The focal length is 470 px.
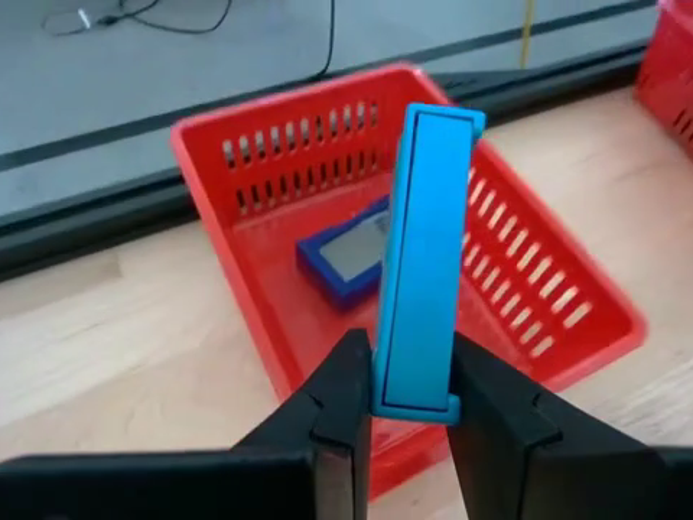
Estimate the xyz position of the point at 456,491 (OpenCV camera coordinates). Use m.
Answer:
(0.041, 0.085, 0.169)

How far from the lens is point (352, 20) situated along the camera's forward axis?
1878 millimetres

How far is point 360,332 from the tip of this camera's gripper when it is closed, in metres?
0.01

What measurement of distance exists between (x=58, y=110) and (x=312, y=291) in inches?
69.36

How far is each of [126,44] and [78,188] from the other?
74.6cm

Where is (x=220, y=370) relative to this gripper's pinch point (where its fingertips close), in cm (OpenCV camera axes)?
(-6.4, 2.5, 8.2)

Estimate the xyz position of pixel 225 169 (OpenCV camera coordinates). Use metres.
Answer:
(-0.053, -0.039, 0.207)

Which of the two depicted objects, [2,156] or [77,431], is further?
[2,156]

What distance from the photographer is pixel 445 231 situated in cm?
9.0

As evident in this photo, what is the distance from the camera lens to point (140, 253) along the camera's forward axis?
221mm

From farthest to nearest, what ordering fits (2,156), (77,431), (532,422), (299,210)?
1. (2,156)
2. (299,210)
3. (77,431)
4. (532,422)

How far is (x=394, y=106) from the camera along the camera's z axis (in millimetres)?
222

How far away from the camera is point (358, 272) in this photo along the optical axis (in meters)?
0.20

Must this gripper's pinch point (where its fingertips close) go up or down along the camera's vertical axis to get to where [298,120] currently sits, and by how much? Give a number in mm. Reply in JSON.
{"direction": "up", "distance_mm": 81}

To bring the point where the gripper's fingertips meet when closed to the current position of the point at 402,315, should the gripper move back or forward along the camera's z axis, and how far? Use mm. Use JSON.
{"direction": "back", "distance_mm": 23}

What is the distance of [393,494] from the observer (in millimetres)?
169

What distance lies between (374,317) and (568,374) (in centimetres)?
8.5

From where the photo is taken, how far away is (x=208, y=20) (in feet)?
6.28

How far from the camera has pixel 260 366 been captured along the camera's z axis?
0.633 feet

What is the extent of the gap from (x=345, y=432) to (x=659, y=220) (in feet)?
0.83

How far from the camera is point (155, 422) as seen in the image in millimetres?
179

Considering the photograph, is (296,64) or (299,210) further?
(296,64)

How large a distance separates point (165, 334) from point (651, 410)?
8.09 inches

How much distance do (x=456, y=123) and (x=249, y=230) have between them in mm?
149

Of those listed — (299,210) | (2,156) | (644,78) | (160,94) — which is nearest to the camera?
(299,210)

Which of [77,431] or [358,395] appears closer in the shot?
[358,395]

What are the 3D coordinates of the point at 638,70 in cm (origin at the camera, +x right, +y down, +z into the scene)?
(19.3, -12.5, 30.2)
